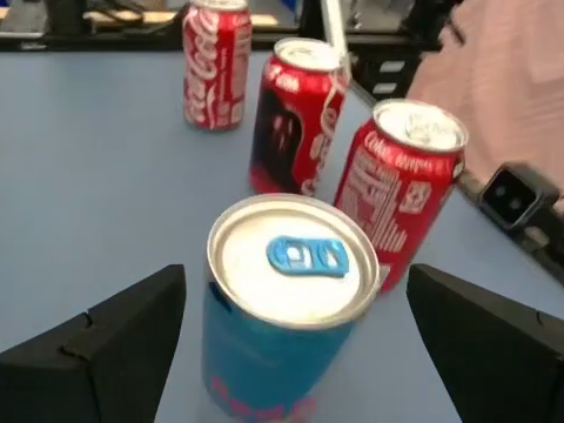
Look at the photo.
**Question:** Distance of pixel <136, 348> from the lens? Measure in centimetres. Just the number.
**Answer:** 7.3

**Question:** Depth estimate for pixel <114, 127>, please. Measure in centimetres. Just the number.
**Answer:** 41.3

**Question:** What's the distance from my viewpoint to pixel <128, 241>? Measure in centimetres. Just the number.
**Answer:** 29.8

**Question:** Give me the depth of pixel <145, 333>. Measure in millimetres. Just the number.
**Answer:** 77

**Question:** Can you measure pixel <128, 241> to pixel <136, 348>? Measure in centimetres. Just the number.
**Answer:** 24.4

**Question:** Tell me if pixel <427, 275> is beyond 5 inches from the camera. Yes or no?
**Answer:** no

